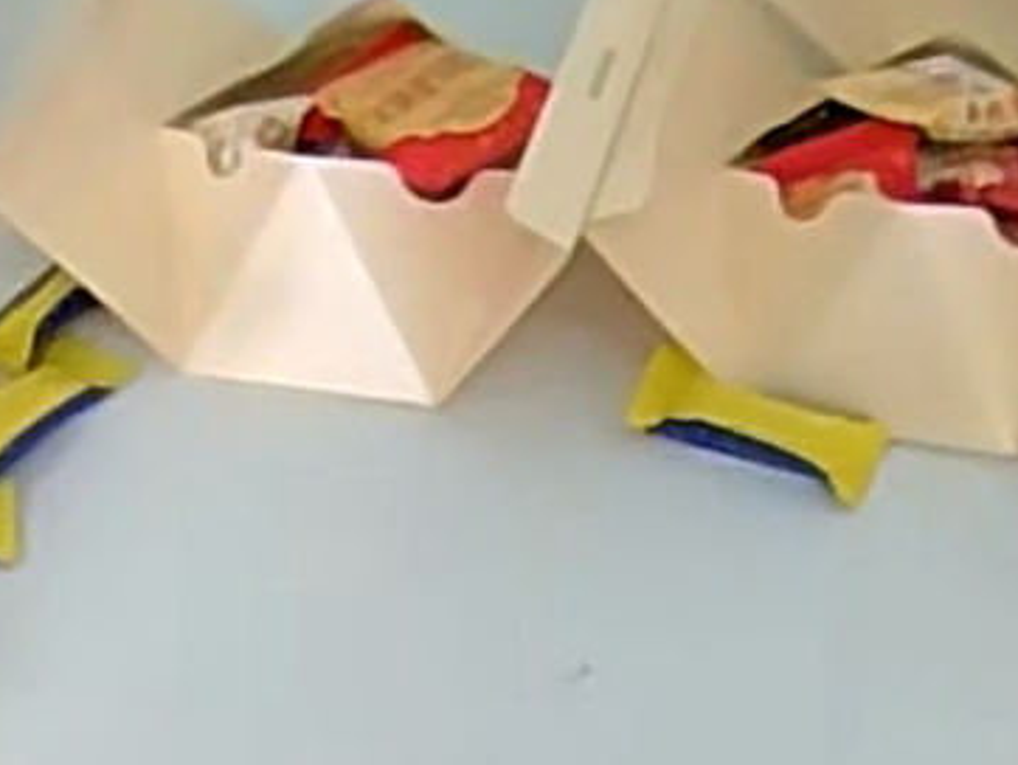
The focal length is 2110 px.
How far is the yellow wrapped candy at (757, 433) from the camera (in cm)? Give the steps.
Edge pixels: (639, 379), (876, 474)
Physical span ~ 6.6 cm
Span in pixels = sqrt((876 - 639)**2 + (474 - 379)**2) = 255 px
Distance from the camera = focal length * physical span / span in pixels = 2110 * 6.6 / 255 = 54.6 cm
